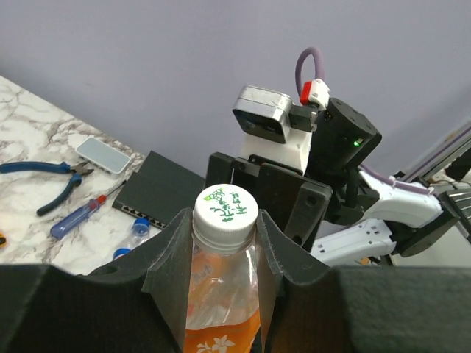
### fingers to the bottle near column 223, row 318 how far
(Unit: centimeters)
about 5.1 cm

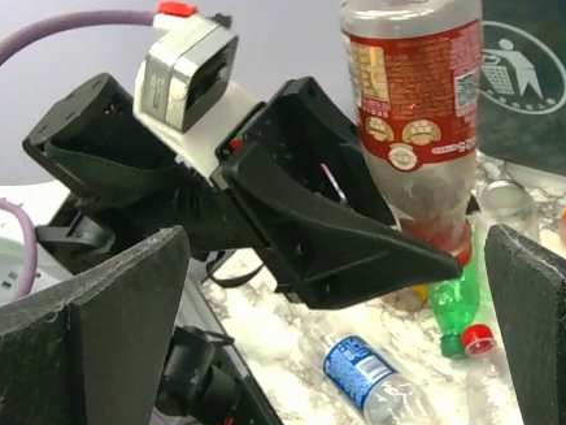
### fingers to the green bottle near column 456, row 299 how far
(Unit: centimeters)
about 43.1 cm

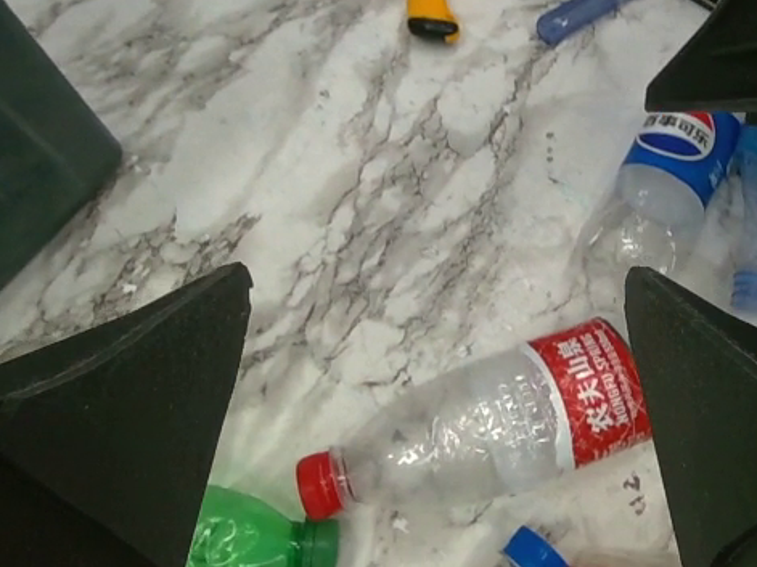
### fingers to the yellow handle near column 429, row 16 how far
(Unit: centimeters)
about 35.0 cm

